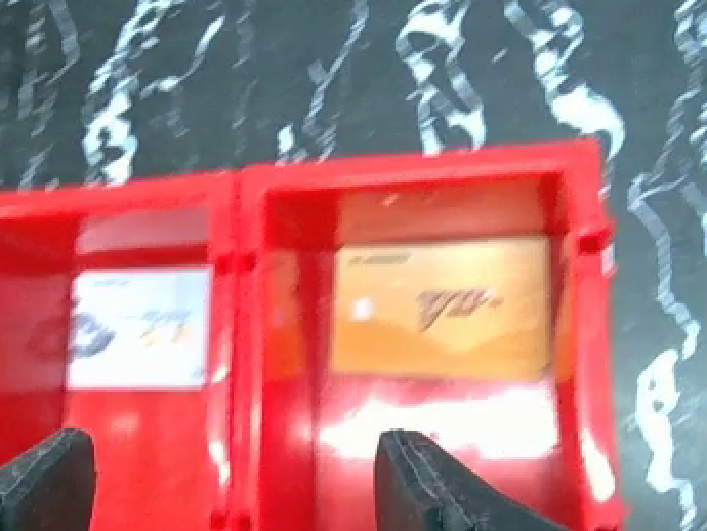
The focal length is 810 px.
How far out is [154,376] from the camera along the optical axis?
356mm

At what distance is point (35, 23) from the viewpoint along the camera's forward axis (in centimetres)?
42.0

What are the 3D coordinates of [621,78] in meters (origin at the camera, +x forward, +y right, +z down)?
(0.350, 0.109, -0.075)

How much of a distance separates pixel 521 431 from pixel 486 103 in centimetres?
13.9

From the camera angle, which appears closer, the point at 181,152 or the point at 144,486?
the point at 144,486

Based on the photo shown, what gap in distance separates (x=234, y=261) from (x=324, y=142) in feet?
0.355

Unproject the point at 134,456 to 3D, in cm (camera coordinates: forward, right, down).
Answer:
(34.9, -9.9, 8.5)

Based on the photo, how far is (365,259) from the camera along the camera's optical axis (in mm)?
347

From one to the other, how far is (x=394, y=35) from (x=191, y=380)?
178 mm

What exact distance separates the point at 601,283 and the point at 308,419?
5.17 inches

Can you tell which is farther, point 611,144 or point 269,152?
point 269,152

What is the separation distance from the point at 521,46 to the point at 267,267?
159 mm

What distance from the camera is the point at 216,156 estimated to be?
38.0 centimetres

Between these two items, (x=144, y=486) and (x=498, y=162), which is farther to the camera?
(x=144, y=486)

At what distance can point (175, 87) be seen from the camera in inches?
15.48

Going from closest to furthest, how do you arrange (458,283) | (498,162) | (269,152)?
(498,162)
(458,283)
(269,152)

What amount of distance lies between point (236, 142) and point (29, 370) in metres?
0.140

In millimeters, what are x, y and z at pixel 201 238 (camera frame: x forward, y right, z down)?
(331, -63, -11)

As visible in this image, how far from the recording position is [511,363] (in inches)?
12.82

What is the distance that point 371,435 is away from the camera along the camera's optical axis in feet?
1.081

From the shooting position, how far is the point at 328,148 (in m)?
0.369

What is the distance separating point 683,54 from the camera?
347mm

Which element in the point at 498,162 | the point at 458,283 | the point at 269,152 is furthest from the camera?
the point at 269,152
